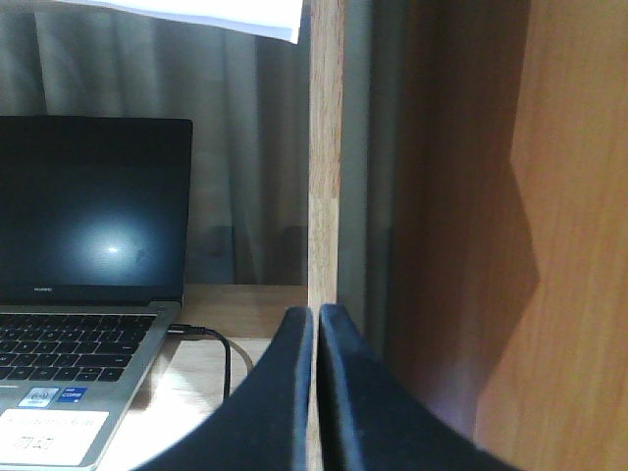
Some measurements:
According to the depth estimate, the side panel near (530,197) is 34.5cm from the camera.
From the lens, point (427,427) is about 6.9cm away.
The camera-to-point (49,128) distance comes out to 57.1cm.
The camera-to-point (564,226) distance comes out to 31.6cm.
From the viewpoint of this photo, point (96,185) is 55.8cm away.
